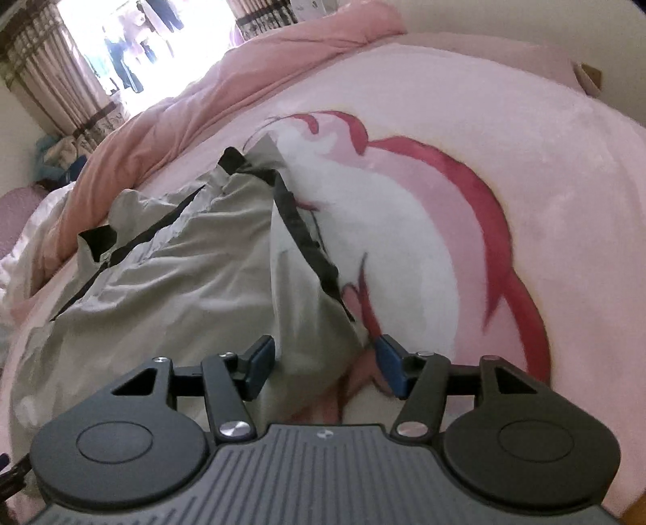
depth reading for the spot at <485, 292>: 137 mm
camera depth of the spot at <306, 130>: 367 mm
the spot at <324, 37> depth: 663 mm
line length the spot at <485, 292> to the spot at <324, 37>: 852 mm
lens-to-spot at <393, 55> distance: 468 mm
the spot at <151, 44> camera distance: 1953 mm
